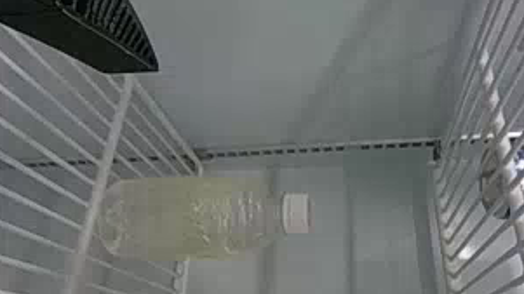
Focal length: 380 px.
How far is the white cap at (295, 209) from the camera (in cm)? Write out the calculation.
True size ≈ 2.7 cm
Opposite edges: (295, 193), (295, 232)
Size in pixels = 232 − 193 = 39 px
Distance = focal length × true size ÷ size in pixels = 380 × 2.7 ÷ 39 = 26.3 cm
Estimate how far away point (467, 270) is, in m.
0.386
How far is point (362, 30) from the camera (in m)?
0.281
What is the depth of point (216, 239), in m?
0.265
